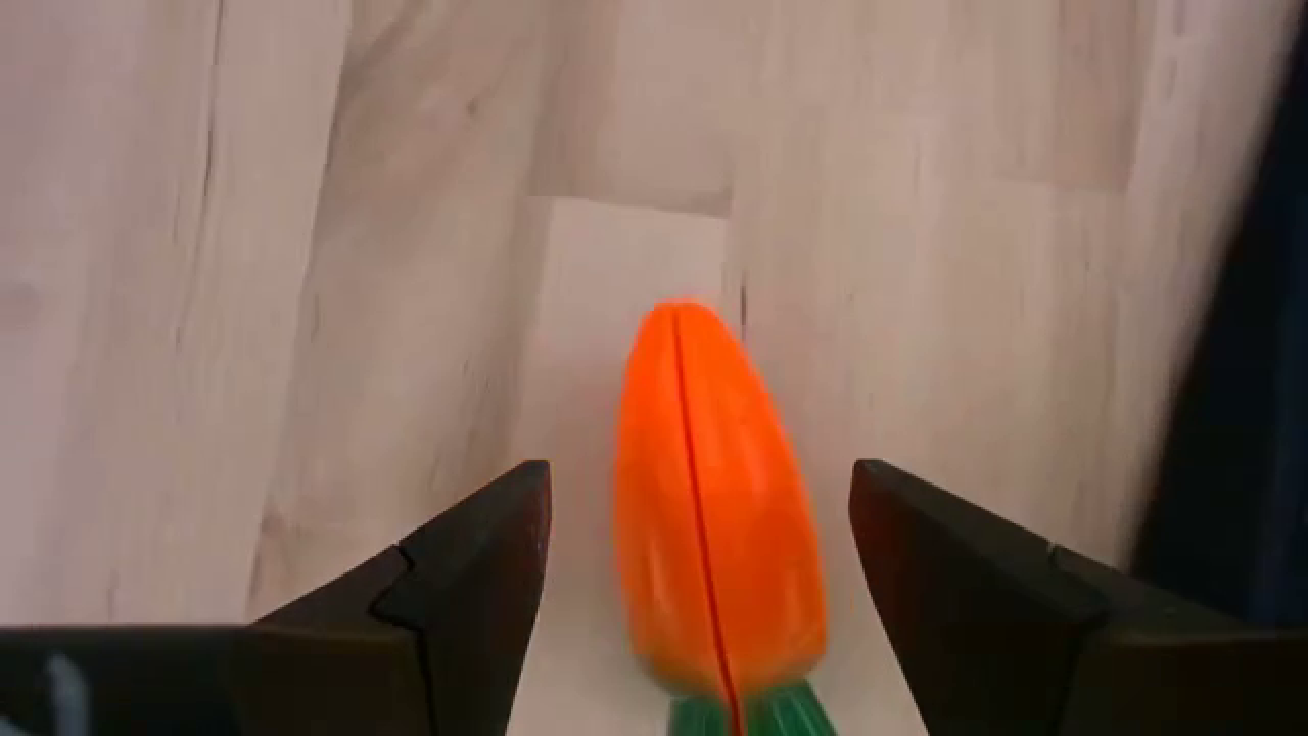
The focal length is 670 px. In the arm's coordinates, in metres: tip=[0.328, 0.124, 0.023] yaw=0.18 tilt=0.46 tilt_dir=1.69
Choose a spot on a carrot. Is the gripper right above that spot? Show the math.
Carrot: at (720, 510)
Spot straight below the gripper: (708, 483)
Gap right in the picture ≈ 0.001 m
Gap up in the picture ≈ -0.004 m
Picture right, in the arm's axes = (cos(yaw), sin(yaw)) = (cos(0.18), sin(0.18)) = (0.984, 0.179)
Picture up, in the arm's axes = (-sin(yaw), cos(yaw)) = (-0.179, 0.984)
Move = gap right × picture right + gap up × picture up = 0.001 × (0.984, 0.179) + (-0.004) × (-0.179, 0.984) = (0.002, -0.004) m
New position = tip + move = (0.328, 0.124) + (0.002, -0.004) = (0.330, 0.120) m
Length of the move = √(0.002² + (-0.004)²) = 0.004 m
Lined up (within 0.02 m)? 0.004 < 0.02, so yes
